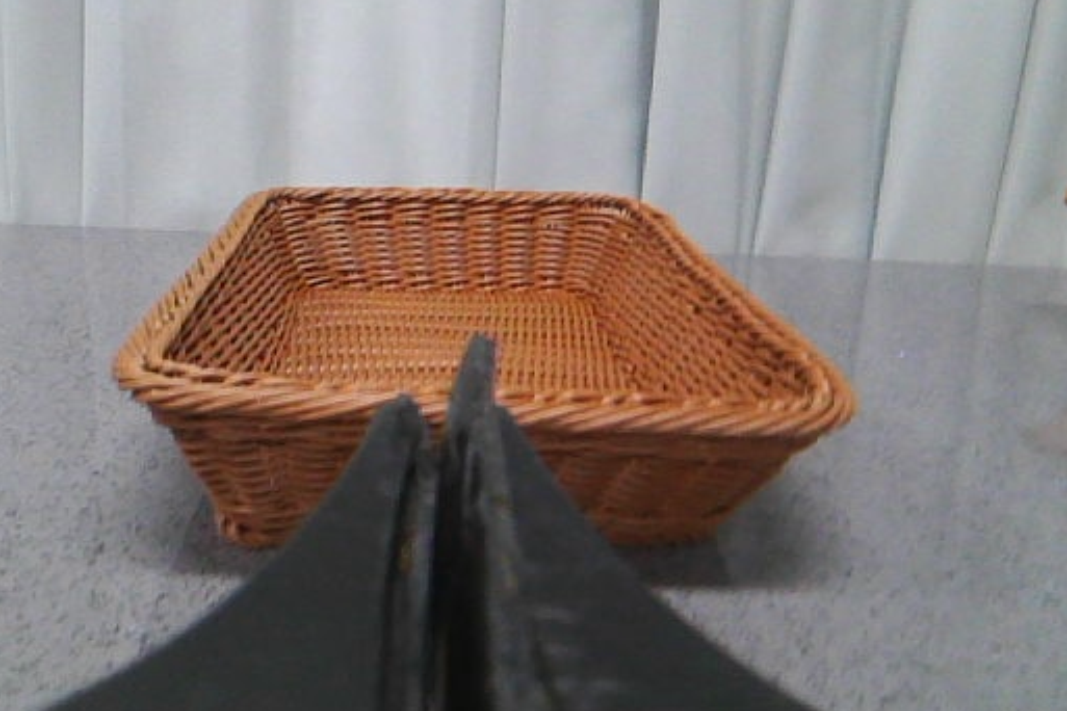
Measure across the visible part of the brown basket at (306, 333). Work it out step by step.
True size ≈ 24.0 cm
Opposite edges: (115, 367), (828, 363)
Size in the image = √((828 - 115)² + (367 - 363)²) = 713 px
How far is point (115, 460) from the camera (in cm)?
41.0
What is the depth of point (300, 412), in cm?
30.4
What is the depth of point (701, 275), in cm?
47.6
